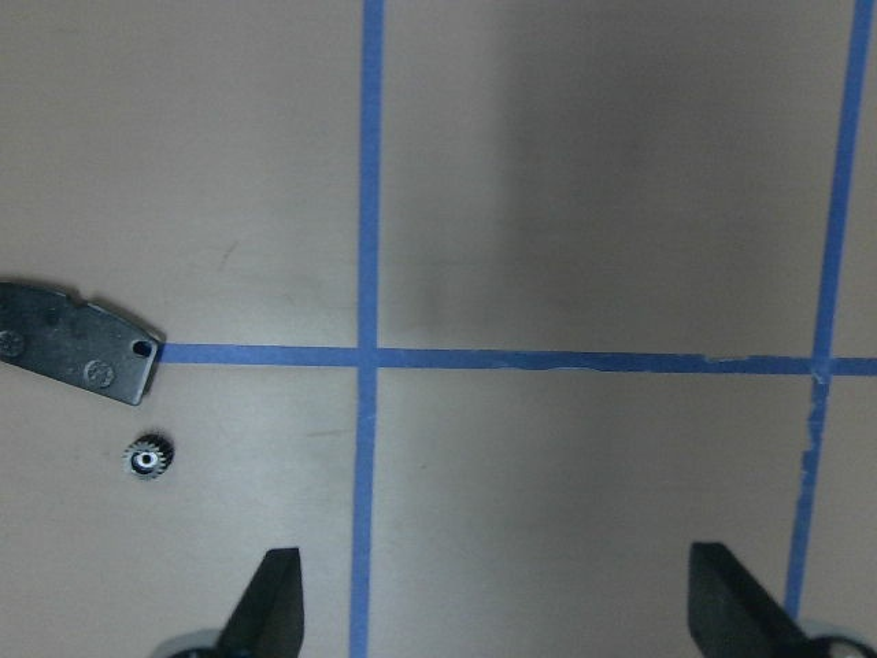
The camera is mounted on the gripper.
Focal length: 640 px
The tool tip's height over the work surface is 173 mm.
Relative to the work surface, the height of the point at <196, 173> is 0 mm.
